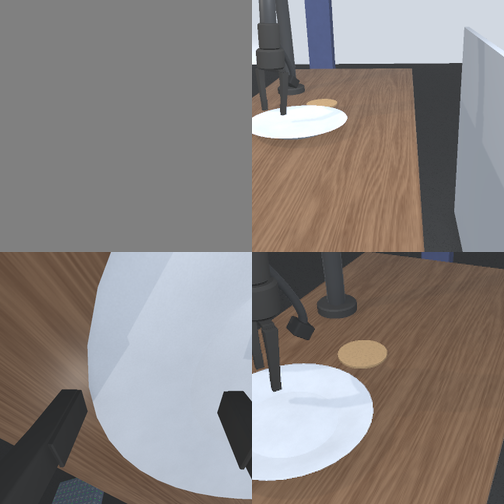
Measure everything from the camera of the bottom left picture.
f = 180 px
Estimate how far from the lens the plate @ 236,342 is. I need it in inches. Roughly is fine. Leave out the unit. 3
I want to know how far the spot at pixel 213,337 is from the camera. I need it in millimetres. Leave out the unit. 80
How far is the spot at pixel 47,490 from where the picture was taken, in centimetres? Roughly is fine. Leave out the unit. 227
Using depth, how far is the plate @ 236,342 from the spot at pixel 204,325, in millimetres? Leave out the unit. 21
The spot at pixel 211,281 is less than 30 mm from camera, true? No
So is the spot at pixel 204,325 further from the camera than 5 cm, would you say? Yes
